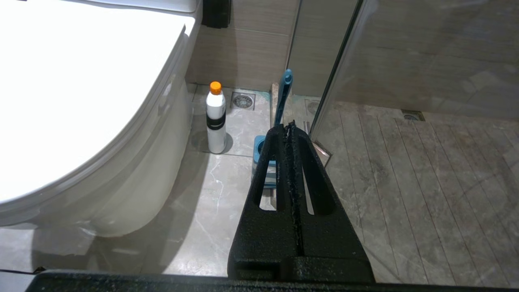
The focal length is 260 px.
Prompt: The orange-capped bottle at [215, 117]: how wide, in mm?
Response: approximately 54 millimetres

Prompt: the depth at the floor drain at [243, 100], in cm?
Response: approximately 98.7 centimetres

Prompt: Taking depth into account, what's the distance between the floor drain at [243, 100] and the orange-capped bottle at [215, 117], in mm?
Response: approximately 286 millimetres

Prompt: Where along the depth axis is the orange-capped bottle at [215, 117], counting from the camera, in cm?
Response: approximately 72.4 centimetres

